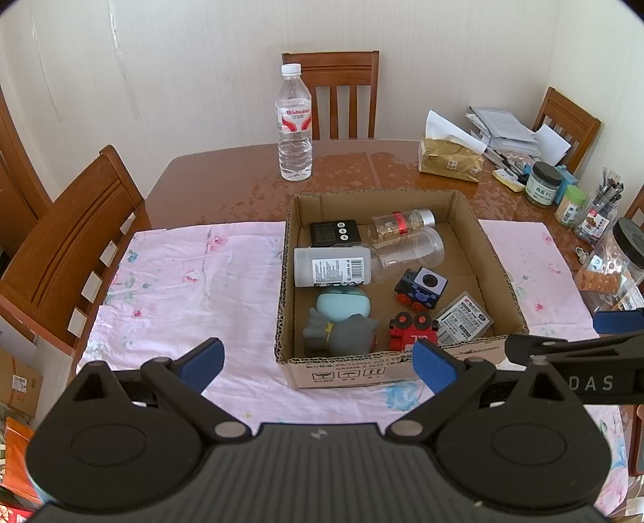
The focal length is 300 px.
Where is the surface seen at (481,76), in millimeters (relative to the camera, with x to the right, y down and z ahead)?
(750, -891, 1013)

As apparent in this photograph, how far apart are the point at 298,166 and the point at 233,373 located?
1.240ft

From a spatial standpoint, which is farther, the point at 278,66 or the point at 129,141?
the point at 129,141

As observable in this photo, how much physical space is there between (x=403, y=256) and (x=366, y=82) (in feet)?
3.329

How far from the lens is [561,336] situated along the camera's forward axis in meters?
0.309

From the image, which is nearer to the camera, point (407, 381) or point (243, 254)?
point (407, 381)

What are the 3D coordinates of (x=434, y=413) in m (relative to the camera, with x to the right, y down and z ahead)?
(0.028, 0.035, 0.064)

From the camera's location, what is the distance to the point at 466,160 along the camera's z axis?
0.506 m

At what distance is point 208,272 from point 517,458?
41.3 centimetres

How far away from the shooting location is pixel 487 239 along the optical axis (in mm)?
328

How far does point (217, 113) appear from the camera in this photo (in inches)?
45.11

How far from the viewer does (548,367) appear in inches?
2.88

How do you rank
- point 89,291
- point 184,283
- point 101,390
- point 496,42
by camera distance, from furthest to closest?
point 496,42
point 89,291
point 184,283
point 101,390

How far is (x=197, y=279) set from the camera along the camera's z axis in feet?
1.302

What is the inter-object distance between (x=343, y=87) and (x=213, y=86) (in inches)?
21.50

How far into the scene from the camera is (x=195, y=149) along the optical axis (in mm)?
1268

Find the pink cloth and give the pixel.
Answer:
(181, 290)

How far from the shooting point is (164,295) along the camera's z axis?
0.380 meters
